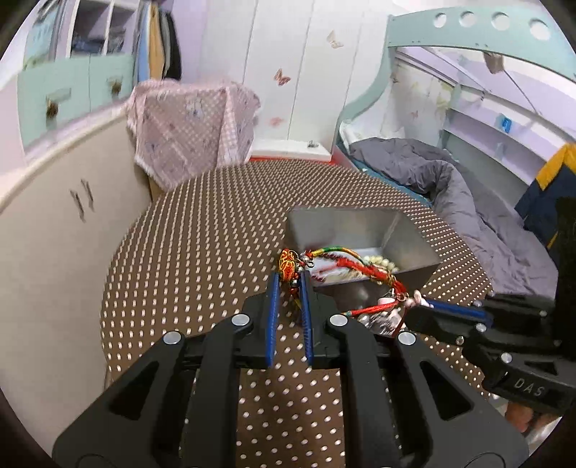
Please tell me the depth of point (318, 65) as seen from the camera.
[A] 0.31 m
[B] 0.81 m
[C] 1.32 m
[D] 0.50 m
Answer: C
What distance is point (422, 226) from the camera at?
[A] 0.66 m
[B] 0.35 m
[C] 0.19 m
[D] 0.10 m
Answer: B
How big is the depth gap between point (325, 159) and point (172, 152)?
[A] 0.40 m
[B] 0.59 m
Answer: B
How far off is point (172, 152) from point (432, 148)?
[A] 0.83 m
[B] 1.75 m
Answer: B
